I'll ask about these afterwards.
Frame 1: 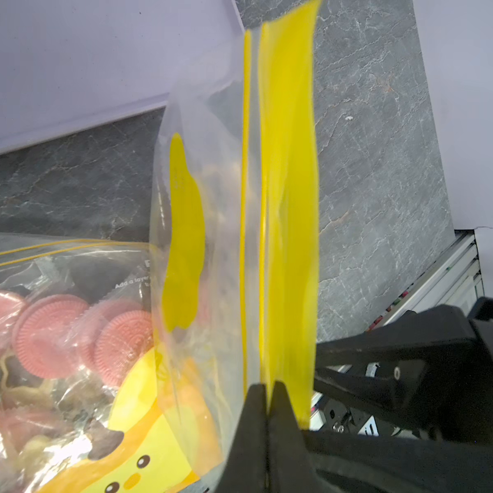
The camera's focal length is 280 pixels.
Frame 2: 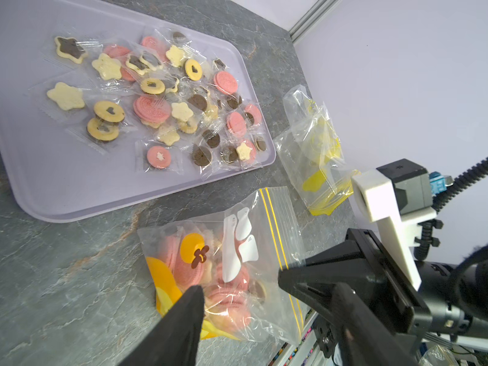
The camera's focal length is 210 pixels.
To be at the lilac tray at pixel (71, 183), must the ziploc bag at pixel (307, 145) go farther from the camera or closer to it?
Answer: closer
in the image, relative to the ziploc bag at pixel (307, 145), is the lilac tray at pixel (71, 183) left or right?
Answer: left
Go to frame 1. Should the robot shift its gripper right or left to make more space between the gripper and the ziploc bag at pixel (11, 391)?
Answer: right
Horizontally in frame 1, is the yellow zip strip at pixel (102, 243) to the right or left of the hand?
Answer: left
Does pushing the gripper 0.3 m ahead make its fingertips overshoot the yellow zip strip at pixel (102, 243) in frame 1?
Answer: Yes.
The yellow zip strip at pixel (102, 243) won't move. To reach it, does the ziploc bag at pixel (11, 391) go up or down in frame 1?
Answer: up
